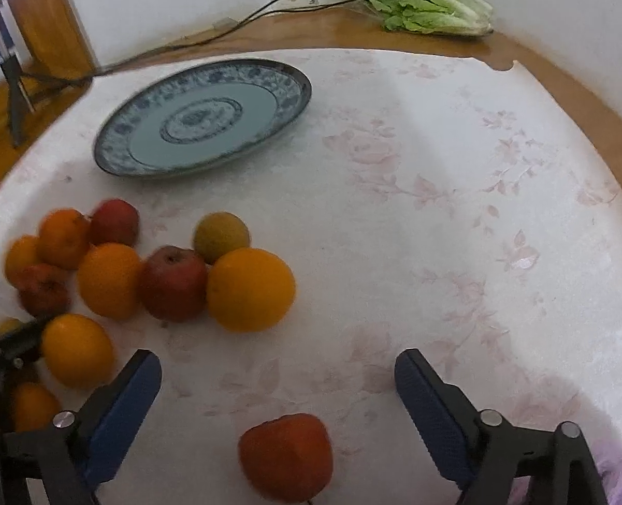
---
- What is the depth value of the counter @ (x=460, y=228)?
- 15.9 centimetres
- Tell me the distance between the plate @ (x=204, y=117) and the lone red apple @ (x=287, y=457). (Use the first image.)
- 23.9 centimetres
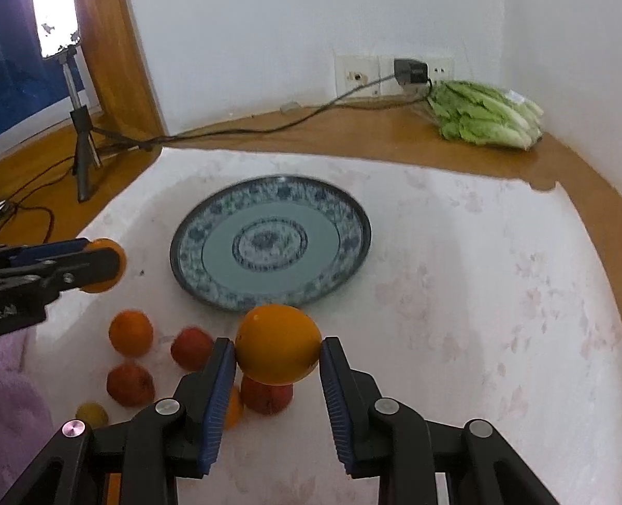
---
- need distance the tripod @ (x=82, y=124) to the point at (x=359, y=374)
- 53.2 centimetres
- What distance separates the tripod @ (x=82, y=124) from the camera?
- 38.1 centimetres
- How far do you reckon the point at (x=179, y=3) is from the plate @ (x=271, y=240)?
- 44.0 centimetres
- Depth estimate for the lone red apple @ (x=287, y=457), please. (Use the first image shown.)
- 8.0 centimetres
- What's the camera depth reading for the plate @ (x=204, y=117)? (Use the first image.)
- 22.9 centimetres
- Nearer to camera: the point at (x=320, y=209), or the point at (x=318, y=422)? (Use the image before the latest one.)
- the point at (x=318, y=422)
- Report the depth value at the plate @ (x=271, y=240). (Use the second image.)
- 28.7 centimetres
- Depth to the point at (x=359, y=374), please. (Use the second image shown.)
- 9.4 centimetres
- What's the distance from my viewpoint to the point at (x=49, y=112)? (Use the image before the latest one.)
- 33.7 centimetres
